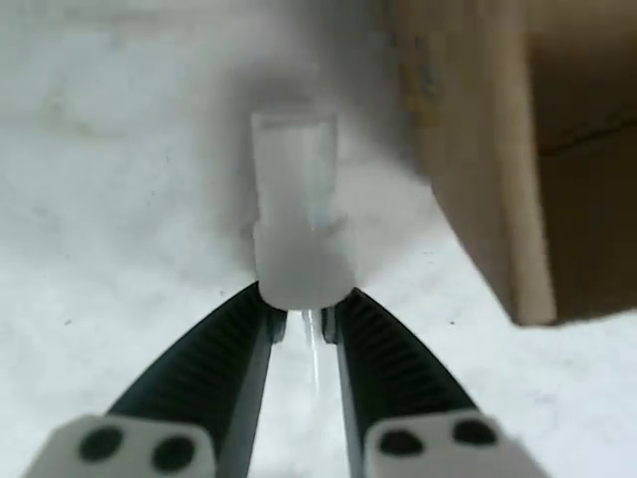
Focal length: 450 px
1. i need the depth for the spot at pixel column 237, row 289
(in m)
0.127 metres
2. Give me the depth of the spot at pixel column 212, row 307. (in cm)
12.9 centimetres
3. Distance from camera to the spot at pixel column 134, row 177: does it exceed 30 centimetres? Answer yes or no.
no
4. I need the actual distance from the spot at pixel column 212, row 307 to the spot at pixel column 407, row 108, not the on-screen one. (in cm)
7.6 centimetres
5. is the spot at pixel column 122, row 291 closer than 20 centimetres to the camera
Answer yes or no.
yes
